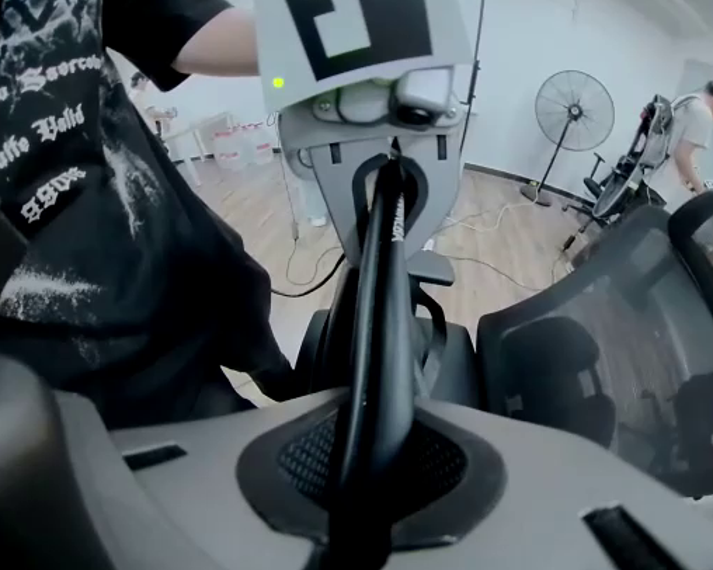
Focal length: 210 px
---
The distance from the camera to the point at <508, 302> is 1094 millimetres.
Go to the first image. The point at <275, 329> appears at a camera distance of 1117 millimetres.
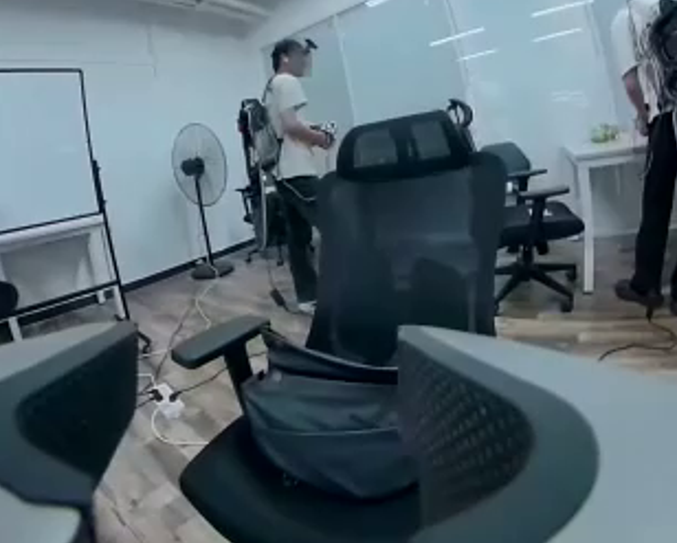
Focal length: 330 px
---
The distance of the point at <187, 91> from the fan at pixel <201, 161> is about 917 millimetres.
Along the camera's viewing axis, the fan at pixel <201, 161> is 2774 millimetres out.
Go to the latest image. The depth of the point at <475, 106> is 2623 millimetres.
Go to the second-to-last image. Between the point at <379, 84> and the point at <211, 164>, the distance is 3951 millimetres.
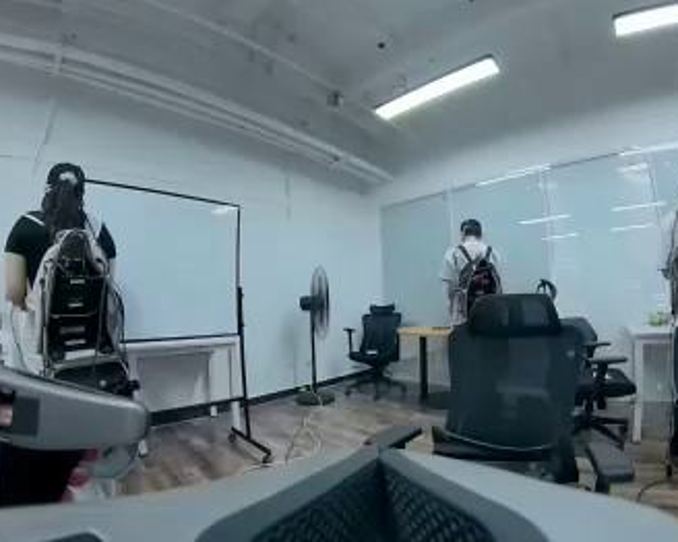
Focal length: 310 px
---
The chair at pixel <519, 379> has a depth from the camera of 969 millimetres.
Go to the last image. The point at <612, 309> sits 2309 millimetres from the camera.
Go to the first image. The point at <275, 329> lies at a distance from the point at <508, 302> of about 1371 millimetres.
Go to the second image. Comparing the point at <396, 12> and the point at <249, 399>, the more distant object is the point at <396, 12>.
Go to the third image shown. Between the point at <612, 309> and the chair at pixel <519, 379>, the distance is 2383 millimetres.
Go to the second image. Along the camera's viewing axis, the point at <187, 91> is 2857 millimetres out.
